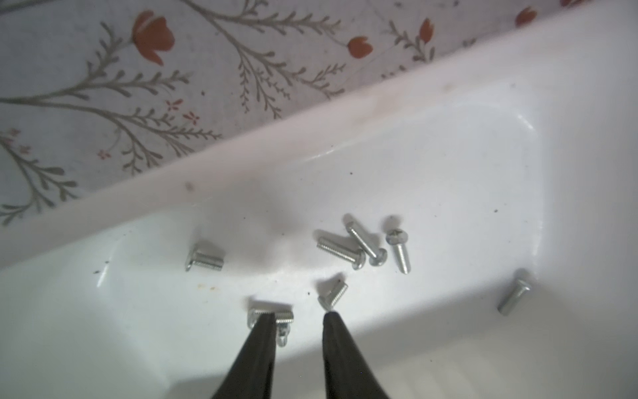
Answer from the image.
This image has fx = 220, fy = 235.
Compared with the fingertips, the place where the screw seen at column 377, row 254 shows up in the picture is higher.
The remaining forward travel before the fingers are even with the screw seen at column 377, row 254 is 0.9 inches.
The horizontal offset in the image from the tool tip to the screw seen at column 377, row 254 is 1.4 inches right.
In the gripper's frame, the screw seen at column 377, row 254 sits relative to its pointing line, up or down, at 0.7 inches up.
